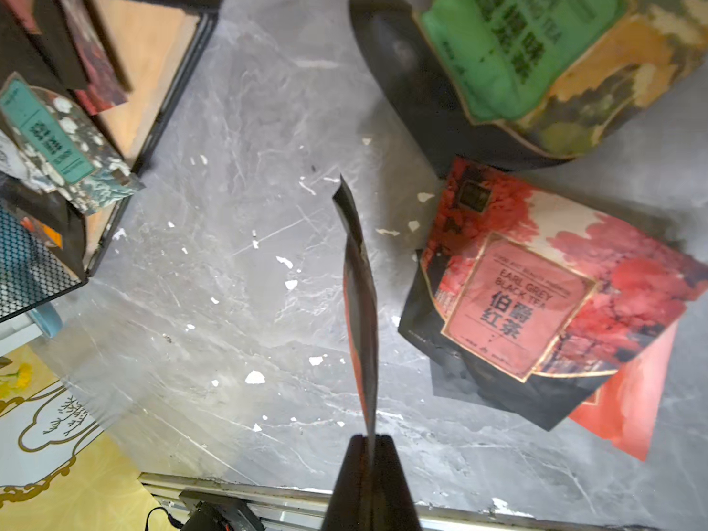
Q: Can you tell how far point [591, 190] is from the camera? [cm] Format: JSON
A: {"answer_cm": 10}
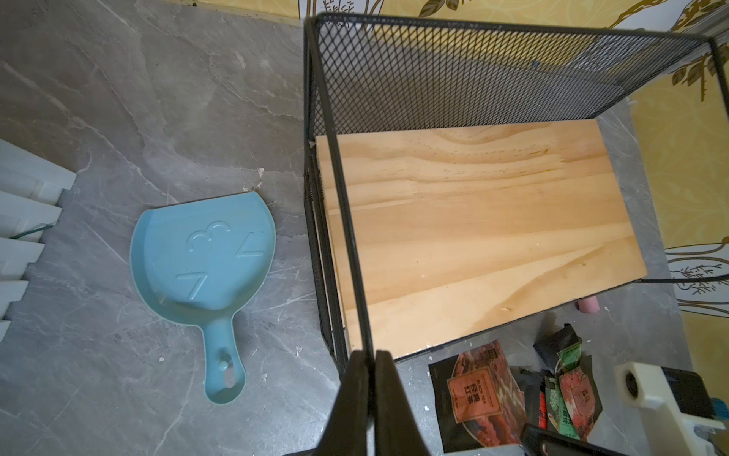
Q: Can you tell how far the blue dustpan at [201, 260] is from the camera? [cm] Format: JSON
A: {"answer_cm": 29}
